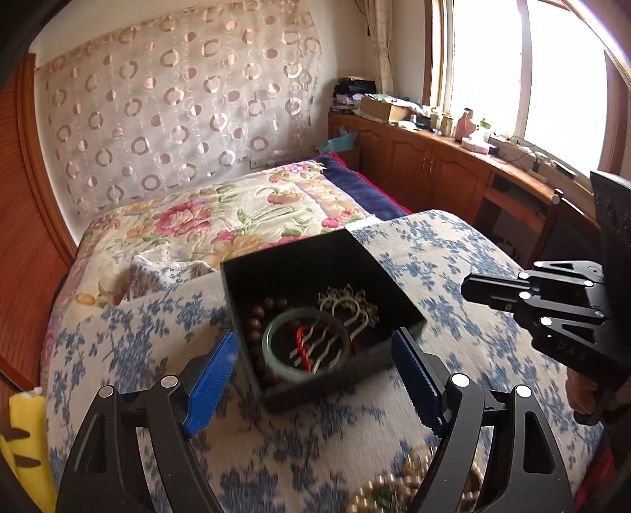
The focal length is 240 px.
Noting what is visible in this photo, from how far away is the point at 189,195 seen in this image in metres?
1.07

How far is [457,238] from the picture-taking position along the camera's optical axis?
0.33m

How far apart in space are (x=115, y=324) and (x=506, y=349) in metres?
0.45

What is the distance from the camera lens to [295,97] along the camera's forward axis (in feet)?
5.35

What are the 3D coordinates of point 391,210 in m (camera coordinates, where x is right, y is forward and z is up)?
(0.310, 0.941, 0.236)

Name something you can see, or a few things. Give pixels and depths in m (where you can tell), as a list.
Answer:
- open black square box (316, 272): 0.249 m
- red cord (303, 349)
- pale green jade bangle (273, 360)

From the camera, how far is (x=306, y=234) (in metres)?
0.81

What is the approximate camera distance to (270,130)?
1.74 meters

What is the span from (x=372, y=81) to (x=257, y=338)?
87.50 inches

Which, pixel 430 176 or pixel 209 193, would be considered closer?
pixel 209 193

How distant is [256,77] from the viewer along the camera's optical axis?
4.592 ft

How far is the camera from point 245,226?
2.844 ft

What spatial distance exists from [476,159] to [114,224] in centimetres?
182.6

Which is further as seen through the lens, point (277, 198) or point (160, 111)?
point (160, 111)

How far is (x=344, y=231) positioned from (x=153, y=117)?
188.3 cm

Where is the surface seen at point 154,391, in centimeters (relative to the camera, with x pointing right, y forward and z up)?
(-5.4, 6.0, -4.1)

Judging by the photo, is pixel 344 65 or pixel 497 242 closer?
pixel 497 242

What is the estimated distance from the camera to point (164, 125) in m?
1.30
